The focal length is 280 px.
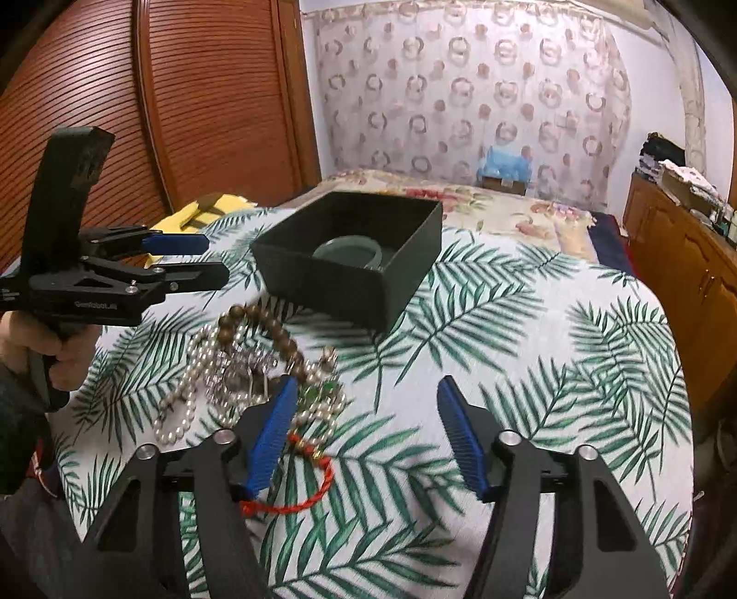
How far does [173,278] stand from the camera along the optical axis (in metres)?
0.134

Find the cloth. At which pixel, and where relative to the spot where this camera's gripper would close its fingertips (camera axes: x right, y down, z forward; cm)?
(529, 349), offset (11.5, -0.9, 5.0)

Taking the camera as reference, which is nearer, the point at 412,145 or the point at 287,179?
the point at 287,179

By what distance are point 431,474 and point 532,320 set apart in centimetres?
14.4

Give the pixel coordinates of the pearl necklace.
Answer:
(193,382)

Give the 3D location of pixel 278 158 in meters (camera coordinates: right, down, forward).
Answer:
(-0.421, -0.722, 1.158)

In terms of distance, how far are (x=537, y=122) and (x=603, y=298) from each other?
6.277 feet

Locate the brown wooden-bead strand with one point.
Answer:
[272, 332]

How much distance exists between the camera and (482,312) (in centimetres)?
21.2

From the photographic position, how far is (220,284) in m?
0.165

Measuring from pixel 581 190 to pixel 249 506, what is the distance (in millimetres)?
2238

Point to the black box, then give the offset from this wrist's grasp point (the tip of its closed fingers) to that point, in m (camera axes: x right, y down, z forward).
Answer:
[341, 281], offset (-0.019, -0.057, 0.062)

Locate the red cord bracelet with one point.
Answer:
(308, 497)

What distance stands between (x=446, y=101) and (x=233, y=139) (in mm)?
1464

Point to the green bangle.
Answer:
(348, 251)

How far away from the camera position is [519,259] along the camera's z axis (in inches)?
10.11

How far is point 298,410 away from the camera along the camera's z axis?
15.6 cm

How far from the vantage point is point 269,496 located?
125mm

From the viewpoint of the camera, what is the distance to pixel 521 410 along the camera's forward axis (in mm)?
147

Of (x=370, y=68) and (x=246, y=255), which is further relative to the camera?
(x=370, y=68)

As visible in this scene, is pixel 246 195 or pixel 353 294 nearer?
pixel 353 294

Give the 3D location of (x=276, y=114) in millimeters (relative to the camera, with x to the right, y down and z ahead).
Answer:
(-424, -918, 1041)

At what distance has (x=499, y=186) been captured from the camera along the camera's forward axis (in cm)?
156.3
